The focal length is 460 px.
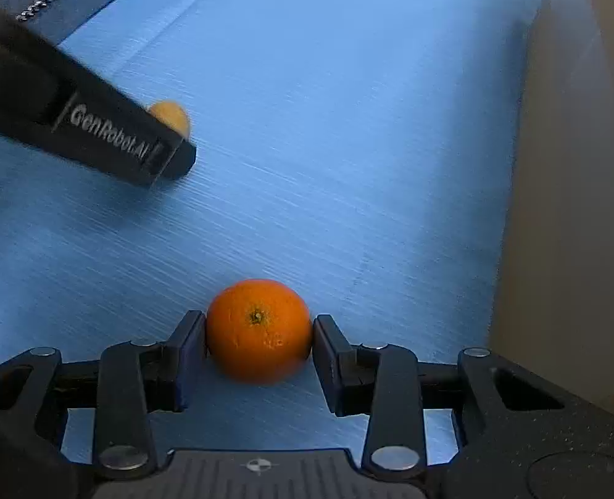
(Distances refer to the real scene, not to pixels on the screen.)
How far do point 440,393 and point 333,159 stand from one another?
0.149m

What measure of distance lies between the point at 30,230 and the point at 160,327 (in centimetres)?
8.0

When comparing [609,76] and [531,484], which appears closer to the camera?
[531,484]

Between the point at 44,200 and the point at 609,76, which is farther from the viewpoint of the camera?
the point at 44,200

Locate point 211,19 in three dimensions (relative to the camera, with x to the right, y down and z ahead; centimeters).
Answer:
(-6.1, -15.2, 27.2)

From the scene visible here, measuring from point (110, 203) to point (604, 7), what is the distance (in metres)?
0.246

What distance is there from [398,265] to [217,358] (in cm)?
9.5

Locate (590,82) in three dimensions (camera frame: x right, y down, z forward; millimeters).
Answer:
(122, -66, 158)

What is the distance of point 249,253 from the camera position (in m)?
0.189

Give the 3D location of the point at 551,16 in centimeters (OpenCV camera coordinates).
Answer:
(16.5, -14.7, 24.2)

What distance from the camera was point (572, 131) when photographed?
167 mm

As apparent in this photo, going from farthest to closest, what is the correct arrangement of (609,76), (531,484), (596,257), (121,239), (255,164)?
(255,164) → (121,239) → (609,76) → (596,257) → (531,484)

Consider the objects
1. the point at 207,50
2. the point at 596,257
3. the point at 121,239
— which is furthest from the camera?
the point at 207,50

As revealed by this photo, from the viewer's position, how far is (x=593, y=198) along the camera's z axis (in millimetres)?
133

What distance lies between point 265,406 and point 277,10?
25.1 cm

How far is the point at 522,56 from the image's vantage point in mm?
287

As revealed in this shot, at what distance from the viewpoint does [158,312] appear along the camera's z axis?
0.172 metres

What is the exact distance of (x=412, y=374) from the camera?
0.087 m

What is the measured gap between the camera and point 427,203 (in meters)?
0.211

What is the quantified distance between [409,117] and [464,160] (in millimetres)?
38

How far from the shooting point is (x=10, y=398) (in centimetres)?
7.0

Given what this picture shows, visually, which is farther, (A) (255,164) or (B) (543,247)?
(A) (255,164)

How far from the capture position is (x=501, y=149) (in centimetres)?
23.6
